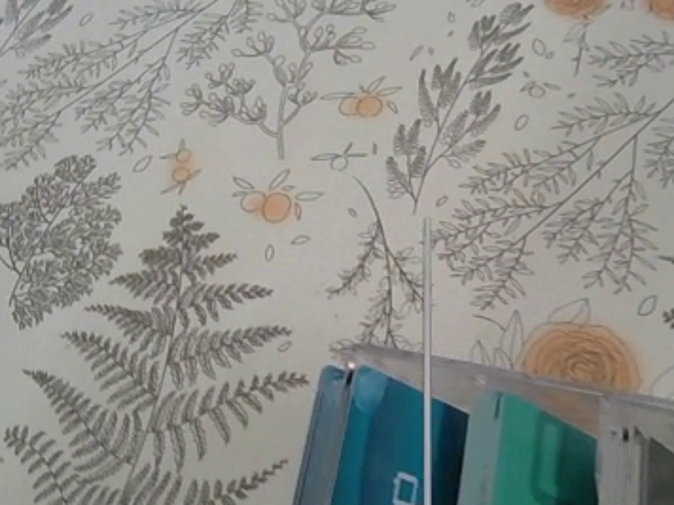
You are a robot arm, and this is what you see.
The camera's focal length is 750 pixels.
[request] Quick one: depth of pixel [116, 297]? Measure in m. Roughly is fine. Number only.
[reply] 0.28
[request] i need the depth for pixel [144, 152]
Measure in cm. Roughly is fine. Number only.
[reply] 32
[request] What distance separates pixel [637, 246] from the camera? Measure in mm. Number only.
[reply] 260
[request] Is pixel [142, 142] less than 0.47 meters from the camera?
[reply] yes
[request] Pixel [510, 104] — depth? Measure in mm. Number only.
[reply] 300
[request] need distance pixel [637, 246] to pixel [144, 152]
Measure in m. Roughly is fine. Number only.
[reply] 0.20
